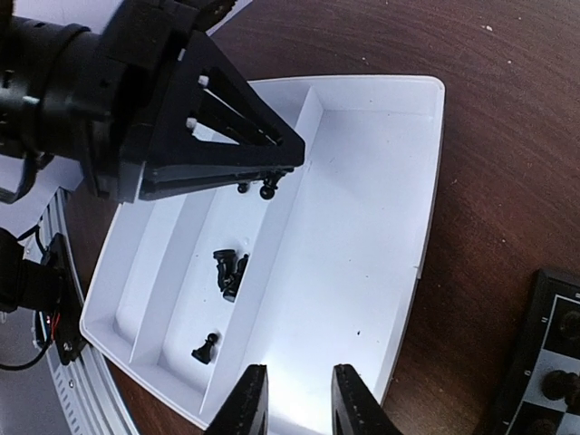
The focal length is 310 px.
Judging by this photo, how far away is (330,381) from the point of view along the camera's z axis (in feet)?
0.58

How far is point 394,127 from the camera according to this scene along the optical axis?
0.746 feet

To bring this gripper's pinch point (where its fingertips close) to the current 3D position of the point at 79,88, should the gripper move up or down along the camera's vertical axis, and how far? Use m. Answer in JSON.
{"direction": "up", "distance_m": 0.090}

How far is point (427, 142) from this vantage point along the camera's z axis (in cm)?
21.2

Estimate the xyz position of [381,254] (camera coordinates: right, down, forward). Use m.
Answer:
(0.058, 0.026, 0.196)

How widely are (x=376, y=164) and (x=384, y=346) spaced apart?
0.422ft

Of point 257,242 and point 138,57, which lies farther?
point 257,242

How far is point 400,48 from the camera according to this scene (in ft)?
0.86

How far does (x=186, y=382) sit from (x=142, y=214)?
0.17m

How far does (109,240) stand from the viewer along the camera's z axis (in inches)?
10.19

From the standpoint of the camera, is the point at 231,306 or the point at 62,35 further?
the point at 231,306

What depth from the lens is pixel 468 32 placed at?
238mm

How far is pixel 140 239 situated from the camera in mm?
291

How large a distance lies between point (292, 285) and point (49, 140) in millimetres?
172

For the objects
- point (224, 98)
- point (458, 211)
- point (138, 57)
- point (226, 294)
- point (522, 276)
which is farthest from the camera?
point (226, 294)

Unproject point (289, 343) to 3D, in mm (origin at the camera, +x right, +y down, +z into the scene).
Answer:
(-3, 87, 197)

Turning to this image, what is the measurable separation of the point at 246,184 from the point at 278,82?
0.09m

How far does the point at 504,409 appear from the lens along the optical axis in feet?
0.39

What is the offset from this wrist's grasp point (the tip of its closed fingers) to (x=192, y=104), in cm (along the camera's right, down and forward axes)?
(-4.0, -9.7, 1.6)

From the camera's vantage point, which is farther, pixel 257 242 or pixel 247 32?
pixel 247 32

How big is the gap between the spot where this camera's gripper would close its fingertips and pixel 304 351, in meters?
0.11

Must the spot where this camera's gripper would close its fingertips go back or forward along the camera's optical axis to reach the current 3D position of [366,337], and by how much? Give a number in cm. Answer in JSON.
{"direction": "forward", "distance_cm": 8.8}

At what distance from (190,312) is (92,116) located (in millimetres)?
200

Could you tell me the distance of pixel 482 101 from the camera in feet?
0.68

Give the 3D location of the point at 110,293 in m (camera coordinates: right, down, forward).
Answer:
(-0.183, 0.077, 0.261)

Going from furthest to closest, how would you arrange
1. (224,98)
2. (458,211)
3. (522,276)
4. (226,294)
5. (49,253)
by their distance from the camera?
1. (49,253)
2. (226,294)
3. (458,211)
4. (522,276)
5. (224,98)

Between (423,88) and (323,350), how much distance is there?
194 millimetres
